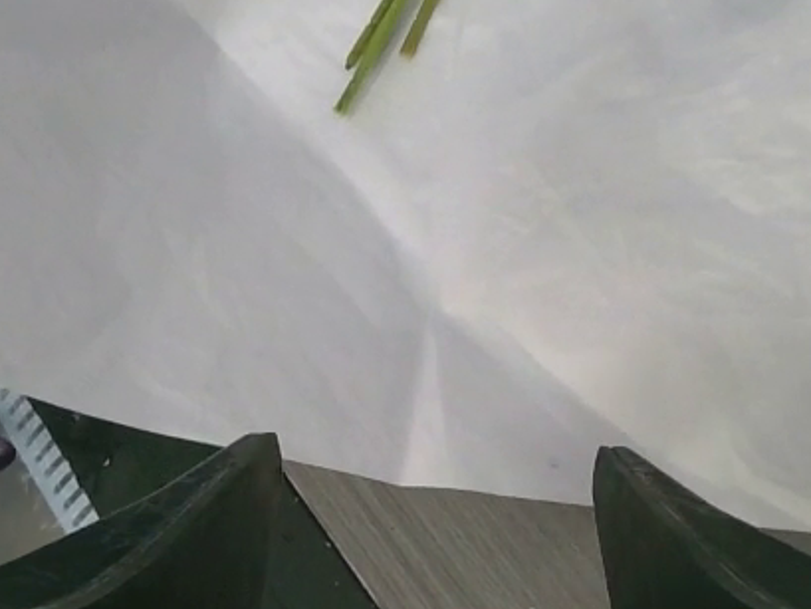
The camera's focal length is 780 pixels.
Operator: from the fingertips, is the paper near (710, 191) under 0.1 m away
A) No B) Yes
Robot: A) No
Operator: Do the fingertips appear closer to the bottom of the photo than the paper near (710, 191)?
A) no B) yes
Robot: B) yes
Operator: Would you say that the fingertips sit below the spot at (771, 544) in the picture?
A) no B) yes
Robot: A) no
